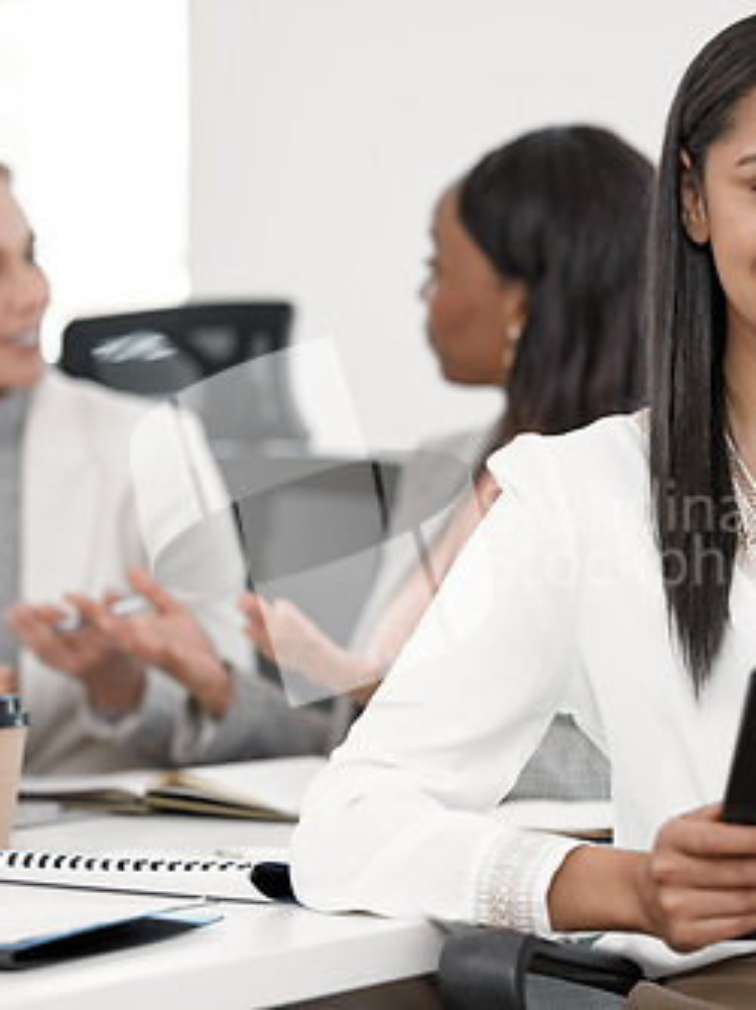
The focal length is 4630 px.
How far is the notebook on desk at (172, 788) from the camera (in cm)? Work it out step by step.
Edges: (20, 788), (305, 788)
Real span ≈ 21.6 cm
Span in pixels = 305 − 20 = 285 px
Depth = focal length × real span ÷ span in pixels = 4630 × 21.6 ÷ 285 = 350.9 cm
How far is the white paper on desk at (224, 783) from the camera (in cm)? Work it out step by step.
Edges: (145, 795), (310, 785)
Real span ≈ 12.7 cm
Span in pixels = √((310 − 145)² + (795 − 785)²) = 165 px
Depth = focal length × real span ÷ span in pixels = 4630 × 12.7 ÷ 165 = 356.4 cm
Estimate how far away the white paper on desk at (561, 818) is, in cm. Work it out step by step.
Edges: (494, 814), (612, 821)
Real span ≈ 8.7 cm
Span in pixels = √((612 − 494)² + (821 − 814)²) = 118 px
Depth = focal length × real span ÷ span in pixels = 4630 × 8.7 ÷ 118 = 341.4 cm
